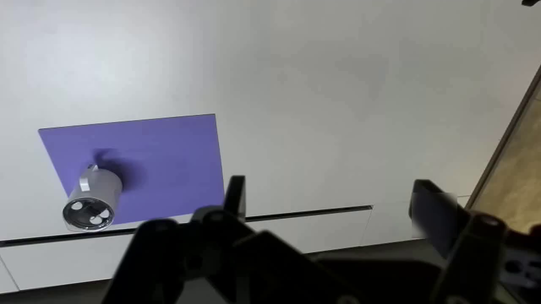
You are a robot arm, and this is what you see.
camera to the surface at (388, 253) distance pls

100.9 cm

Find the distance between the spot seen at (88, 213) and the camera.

58.5 cm

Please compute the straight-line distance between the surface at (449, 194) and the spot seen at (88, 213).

97.7 cm

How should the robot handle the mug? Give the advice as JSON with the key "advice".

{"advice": "Grip it gently but firmly by the handle or rim, and move it slowly so it doesn't knock against anything."}

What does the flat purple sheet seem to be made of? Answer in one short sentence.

It seems to be made of paper or thin card.

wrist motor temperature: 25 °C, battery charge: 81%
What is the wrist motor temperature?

25 °C

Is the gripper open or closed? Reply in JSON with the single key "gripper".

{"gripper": "open"}

